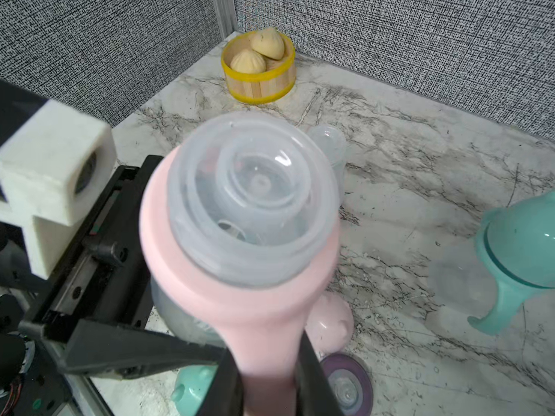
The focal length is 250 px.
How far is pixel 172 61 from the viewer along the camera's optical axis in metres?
0.666

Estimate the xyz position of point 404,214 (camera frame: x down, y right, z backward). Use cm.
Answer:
(0.9, 20.2, -41.1)

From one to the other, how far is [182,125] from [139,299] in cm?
46.7

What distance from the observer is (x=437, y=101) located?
52.4 cm

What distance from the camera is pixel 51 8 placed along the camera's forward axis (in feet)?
1.426

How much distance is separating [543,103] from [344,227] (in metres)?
0.387

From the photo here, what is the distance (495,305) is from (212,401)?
0.954 ft

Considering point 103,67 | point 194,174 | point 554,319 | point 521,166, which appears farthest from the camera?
point 103,67

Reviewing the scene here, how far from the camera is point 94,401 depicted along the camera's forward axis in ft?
1.039

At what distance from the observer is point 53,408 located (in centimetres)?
30.7

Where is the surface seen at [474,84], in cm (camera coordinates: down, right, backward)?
(-21.5, 36.5, -47.3)

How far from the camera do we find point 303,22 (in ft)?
2.002

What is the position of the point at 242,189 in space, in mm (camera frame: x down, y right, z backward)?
(-5, -10, -72)

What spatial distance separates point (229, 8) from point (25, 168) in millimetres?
826

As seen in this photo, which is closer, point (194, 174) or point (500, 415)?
point (194, 174)

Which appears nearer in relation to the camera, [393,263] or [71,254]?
[71,254]

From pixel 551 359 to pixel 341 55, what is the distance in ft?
2.004

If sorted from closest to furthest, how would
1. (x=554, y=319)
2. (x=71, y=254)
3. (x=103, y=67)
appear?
1. (x=71, y=254)
2. (x=554, y=319)
3. (x=103, y=67)

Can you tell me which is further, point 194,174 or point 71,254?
point 71,254

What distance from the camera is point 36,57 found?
44.7 cm

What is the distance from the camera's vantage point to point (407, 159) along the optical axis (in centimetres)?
46.2

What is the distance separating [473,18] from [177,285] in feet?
1.931

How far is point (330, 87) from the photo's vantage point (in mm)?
567
